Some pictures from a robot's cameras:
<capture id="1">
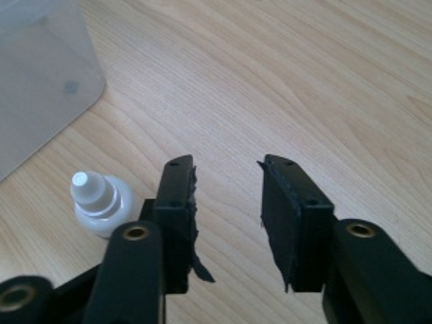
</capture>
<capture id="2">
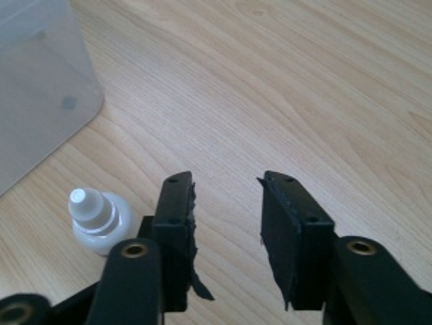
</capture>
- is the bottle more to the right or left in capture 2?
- left
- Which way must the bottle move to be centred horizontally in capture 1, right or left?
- right
